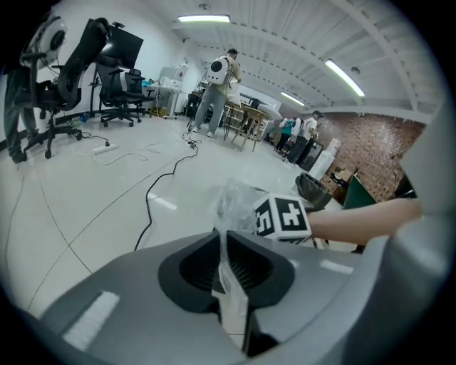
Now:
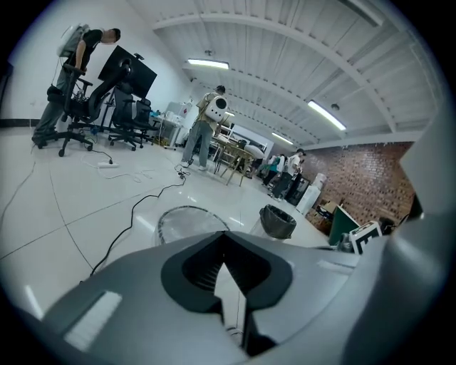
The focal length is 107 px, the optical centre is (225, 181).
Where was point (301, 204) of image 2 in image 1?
[314, 169]
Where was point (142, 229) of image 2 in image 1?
[165, 221]
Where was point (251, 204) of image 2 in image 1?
[267, 170]
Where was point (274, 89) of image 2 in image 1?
[284, 44]
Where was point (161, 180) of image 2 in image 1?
[171, 153]
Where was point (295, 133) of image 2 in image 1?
[307, 94]
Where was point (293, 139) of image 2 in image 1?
[304, 100]
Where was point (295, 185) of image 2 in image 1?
[307, 150]
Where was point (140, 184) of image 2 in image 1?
[147, 162]
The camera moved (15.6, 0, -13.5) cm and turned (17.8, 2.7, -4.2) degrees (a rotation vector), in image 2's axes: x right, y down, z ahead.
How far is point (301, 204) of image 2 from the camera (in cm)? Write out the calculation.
Same point in image 1: (314, 169)
Lens distortion: too large to triangulate
Depth by eye ~ 275.8 cm
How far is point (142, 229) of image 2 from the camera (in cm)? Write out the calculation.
Same point in image 1: (165, 221)
Lens distortion: too large to triangulate
Depth by eye ~ 44.0 cm
